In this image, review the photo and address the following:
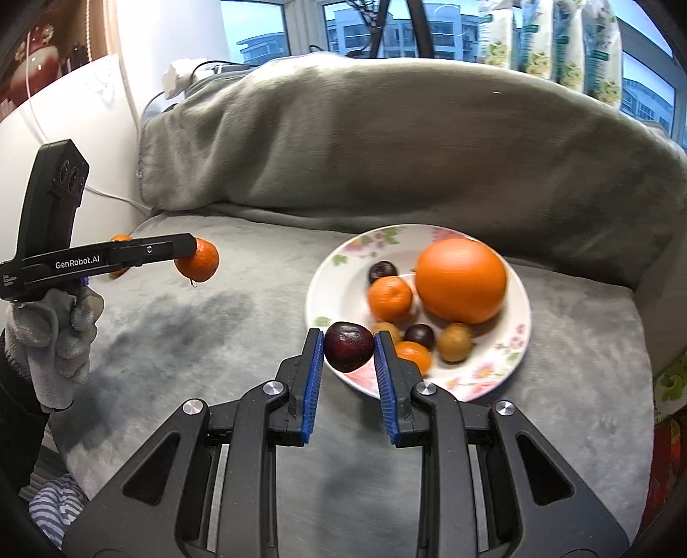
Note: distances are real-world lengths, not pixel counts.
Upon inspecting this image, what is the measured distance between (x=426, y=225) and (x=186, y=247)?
0.219 metres

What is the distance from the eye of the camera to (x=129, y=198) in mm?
392

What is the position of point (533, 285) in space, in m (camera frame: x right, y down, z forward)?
(0.192, 0.015, 0.219)

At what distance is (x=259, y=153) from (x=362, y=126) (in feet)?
0.463

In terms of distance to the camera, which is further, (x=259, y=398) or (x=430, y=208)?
(x=430, y=208)

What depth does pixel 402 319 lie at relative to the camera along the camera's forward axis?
213 mm

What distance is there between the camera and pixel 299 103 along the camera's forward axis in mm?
230

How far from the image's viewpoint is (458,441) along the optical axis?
50 millimetres

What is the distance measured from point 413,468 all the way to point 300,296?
17.9cm

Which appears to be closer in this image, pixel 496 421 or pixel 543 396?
pixel 496 421

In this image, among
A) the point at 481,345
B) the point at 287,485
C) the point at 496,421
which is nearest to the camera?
the point at 496,421

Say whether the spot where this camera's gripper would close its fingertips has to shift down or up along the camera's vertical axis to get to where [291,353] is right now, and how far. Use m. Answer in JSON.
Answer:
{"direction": "down", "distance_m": 0.030}

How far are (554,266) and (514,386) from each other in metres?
0.162

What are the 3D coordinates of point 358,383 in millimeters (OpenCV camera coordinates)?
(8, 68, 151)

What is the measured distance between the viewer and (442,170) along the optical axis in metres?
0.226

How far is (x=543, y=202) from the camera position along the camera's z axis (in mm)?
195

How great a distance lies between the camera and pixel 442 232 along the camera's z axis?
24.9cm

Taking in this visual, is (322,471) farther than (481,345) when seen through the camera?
No

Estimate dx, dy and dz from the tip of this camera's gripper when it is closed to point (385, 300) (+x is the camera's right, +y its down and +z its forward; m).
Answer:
(0.028, -0.015, 0.065)

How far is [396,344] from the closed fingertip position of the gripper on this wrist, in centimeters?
5.8

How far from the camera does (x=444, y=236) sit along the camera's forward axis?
247 mm

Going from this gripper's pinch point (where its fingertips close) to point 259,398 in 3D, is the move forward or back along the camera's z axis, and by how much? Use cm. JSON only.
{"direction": "back", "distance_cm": 6.0}

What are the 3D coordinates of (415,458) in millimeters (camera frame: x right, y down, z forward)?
(45, 120, 134)

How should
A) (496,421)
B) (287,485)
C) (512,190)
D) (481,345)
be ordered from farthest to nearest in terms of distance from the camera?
(512,190)
(481,345)
(287,485)
(496,421)

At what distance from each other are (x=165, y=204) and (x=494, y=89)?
0.521m

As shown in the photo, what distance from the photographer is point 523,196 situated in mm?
204

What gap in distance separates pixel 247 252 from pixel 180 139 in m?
0.231
